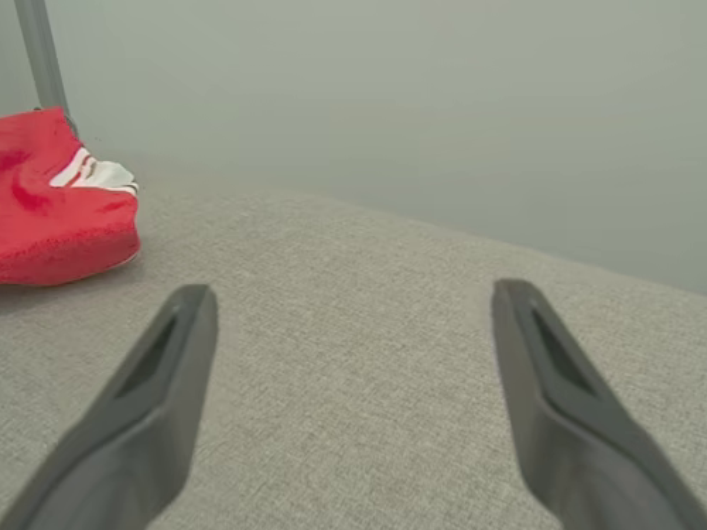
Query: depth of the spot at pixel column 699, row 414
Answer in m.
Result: 0.272 meters
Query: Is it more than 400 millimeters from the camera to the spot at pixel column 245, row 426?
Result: no
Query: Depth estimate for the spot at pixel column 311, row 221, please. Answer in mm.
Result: 433 millimeters
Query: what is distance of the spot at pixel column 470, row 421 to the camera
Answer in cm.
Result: 26.6 centimeters
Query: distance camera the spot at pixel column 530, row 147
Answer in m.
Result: 0.664 meters
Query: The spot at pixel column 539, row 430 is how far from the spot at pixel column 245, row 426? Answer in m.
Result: 0.198 meters
